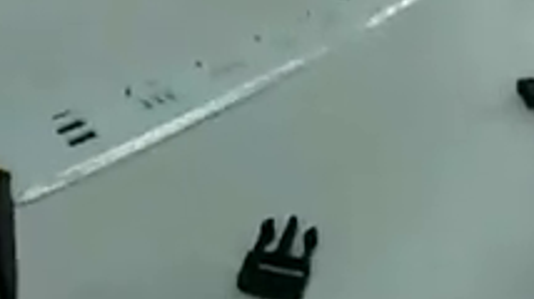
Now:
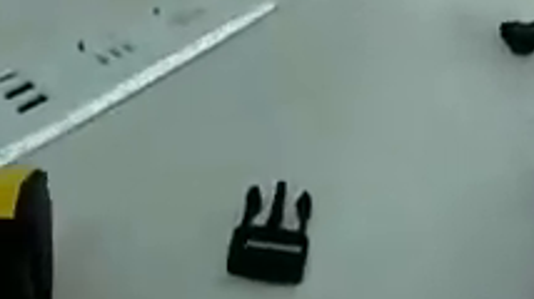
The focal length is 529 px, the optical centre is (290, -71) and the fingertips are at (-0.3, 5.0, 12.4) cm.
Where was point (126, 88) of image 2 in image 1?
[165, 129]
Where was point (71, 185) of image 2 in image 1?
[108, 211]
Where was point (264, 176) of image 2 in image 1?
[280, 211]
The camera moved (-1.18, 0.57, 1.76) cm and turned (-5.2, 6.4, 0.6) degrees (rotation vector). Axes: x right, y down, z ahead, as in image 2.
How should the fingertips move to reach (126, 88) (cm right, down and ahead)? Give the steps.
Match in image 1: (165, 129)
Lens distortion: too large to triangulate
Depth by eye ≈ 17.9 cm
Right of the camera ≈ -6.0 cm
Down from the camera ≈ 5.8 cm
Offset = (right, down, depth) - fingertips = (-6.0, 5.8, 17.9) - (-0.3, 5.0, 12.4) = (-5.7, 0.8, 5.5) cm
Would the fingertips close on that exact spot? no
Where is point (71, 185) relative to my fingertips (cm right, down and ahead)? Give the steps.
Match in image 1: (108, 211)
Lens distortion: too large to triangulate
Depth by eye ≈ 13.1 cm
Right of the camera ≈ -6.4 cm
Down from the camera ≈ 7.5 cm
Offset = (right, down, depth) - fingertips = (-6.4, 7.5, 13.1) - (-0.3, 5.0, 12.4) = (-6.1, 2.5, 0.7) cm
Would the fingertips close on that exact spot? no
